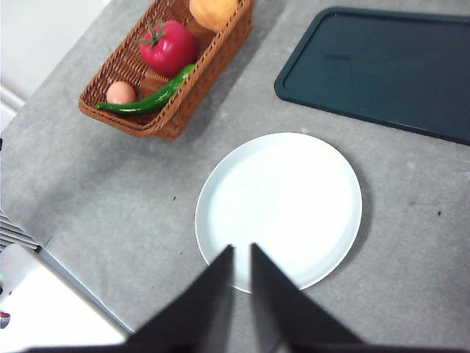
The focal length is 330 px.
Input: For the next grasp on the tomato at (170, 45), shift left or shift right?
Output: The tomato at (170, 45)? left.
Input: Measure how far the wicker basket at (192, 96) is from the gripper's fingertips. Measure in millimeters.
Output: approx 384 millimeters
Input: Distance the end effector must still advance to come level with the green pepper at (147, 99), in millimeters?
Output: 402 millimeters or so.
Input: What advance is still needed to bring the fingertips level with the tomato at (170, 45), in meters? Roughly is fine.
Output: About 0.42 meters along the axis.
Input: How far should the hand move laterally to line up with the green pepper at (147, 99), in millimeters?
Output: Estimate: 139 millimeters left.
